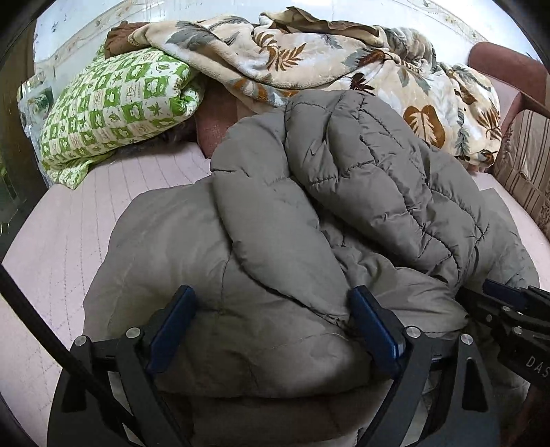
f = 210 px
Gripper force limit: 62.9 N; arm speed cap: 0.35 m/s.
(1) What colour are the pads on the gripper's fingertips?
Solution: The fingertip pads are dark blue.
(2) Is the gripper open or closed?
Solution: It's open
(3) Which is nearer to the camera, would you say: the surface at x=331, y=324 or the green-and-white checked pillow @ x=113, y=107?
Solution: The surface at x=331, y=324
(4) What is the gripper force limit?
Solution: The gripper force limit is 62.9 N.
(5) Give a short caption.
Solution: Gripper facing a bundled puffer jacket
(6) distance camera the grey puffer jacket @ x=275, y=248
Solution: 101 millimetres
